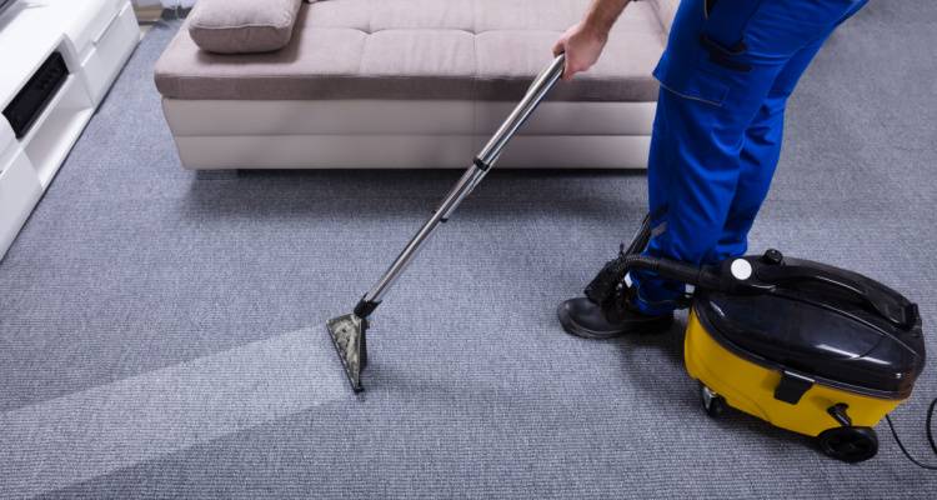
farther from lens, the cleaning wand or the sofa base @ (404, 133):
the sofa base
greater longest dimension the black sneaker vs the cleaning wand:
the cleaning wand
the black machine lid length:
0.47 metres
